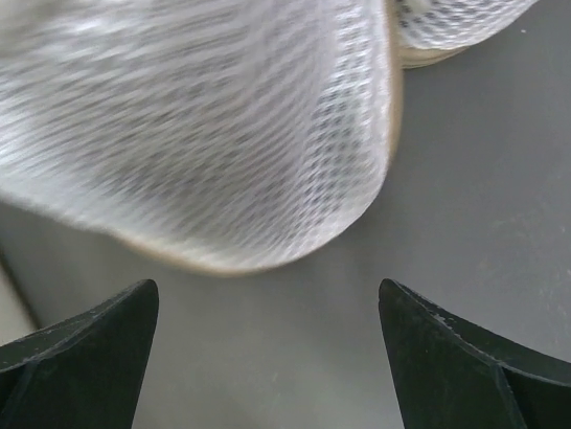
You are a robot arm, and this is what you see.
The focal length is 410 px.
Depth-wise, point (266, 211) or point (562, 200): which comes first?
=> point (266, 211)
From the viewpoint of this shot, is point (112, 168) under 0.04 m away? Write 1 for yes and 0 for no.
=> 0
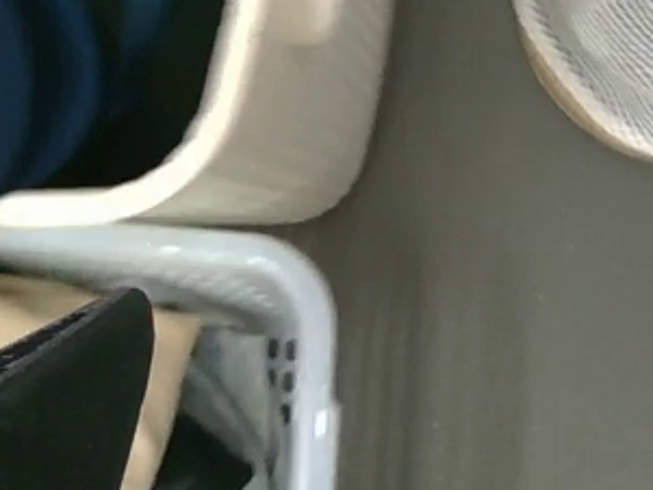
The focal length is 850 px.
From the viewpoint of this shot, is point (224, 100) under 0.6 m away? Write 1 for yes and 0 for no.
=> 1
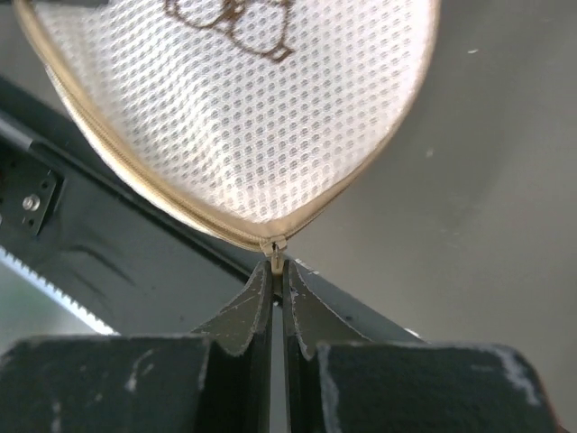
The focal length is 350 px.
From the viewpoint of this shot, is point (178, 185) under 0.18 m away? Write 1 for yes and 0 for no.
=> 1
